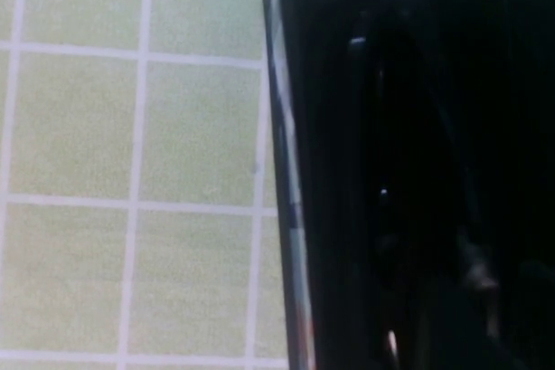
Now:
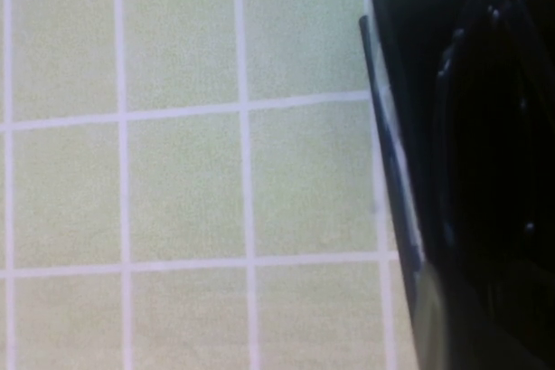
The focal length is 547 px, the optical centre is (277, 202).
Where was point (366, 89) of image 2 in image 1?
[261, 59]
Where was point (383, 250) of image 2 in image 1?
[258, 206]
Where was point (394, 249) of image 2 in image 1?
[270, 206]
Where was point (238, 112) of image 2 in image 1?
[136, 61]
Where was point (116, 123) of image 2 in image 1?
[8, 51]
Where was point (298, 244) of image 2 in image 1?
[181, 193]
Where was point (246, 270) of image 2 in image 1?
[127, 212]
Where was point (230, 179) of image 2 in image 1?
[122, 124]
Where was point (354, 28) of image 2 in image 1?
[256, 2]
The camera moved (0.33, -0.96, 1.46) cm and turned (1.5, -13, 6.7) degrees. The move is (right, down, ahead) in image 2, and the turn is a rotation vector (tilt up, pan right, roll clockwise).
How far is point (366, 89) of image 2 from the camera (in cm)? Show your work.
In image 1: (261, 59)
Lens distortion: small
Corrected for the turn = (261, 59) rotated by (-1.5, 13, -6.7) degrees = (370, 68)
Parallax in y = 68 − 89 = -21 px
Pixels from centre = 68 − 202 = -134 px
Depth = (focal length × move down − pixels from centre × move ahead) ÷ parallax = (547 × (-0.96) − (-134) × 1.46) ÷ (-21) = (-525.12 − (-195.64)) ÷ (-21) = -329.48 ÷ (-21) = 15.7 cm
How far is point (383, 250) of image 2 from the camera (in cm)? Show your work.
In image 1: (258, 206)
Lens distortion: small
Corrected for the turn = (258, 206) rotated by (-1.5, 13, -6.7) degrees = (385, 215)
Parallax in y = 215 − 250 = -35 px
Pixels from centre = 215 − 202 = 13 px
Depth = (focal length × move down − pixels from centre × move ahead) ÷ parallax = (547 × (-0.96) − 13 × 1.46) ÷ (-35) = (-525.12 − 18.98) ÷ (-35) = -544.1 ÷ (-35) = 15.5 cm
